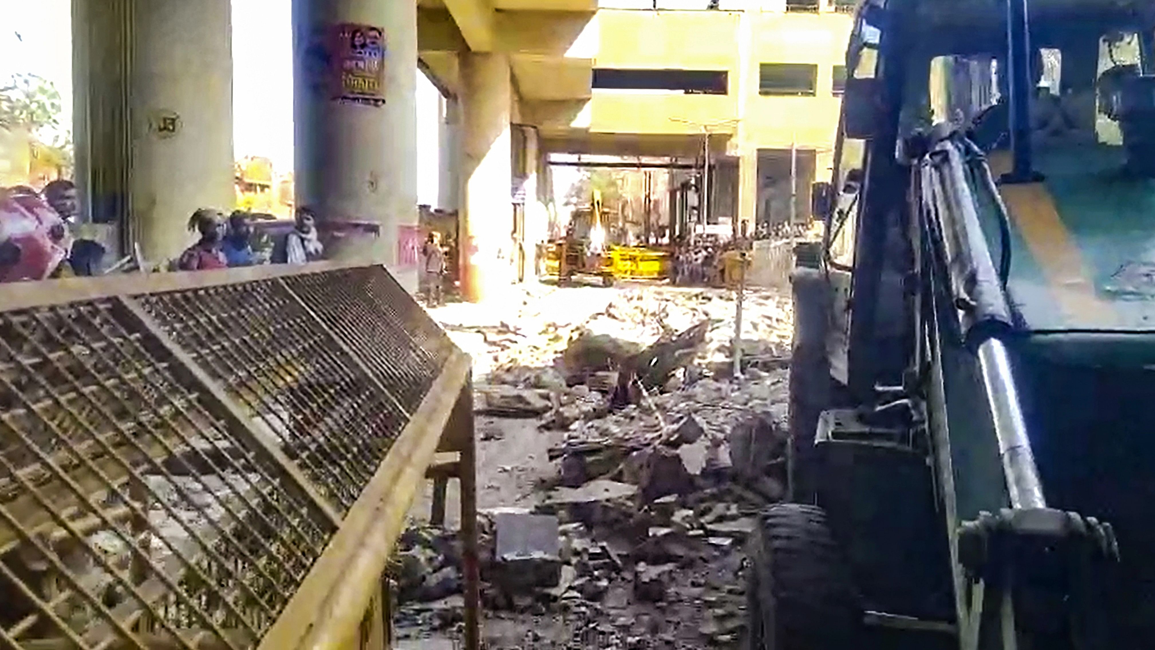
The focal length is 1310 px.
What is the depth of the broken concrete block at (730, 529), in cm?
738.3
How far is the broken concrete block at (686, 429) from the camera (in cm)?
972.7
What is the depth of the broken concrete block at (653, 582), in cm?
627.7
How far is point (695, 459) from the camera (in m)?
9.336
